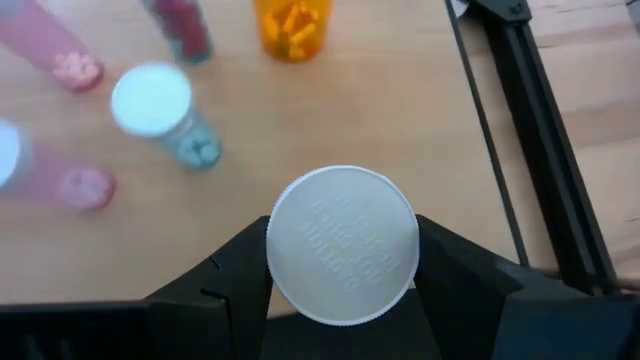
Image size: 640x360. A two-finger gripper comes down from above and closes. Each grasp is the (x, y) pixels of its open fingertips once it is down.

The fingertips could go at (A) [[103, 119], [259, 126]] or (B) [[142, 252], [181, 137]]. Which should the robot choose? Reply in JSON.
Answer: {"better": "A", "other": "finger_hits_object"}

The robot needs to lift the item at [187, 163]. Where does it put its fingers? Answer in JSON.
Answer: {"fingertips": [[135, 168], [225, 93]]}

